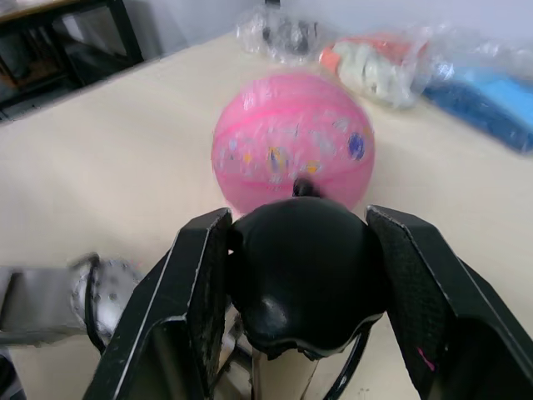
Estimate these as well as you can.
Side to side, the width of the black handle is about 4.0 cm.
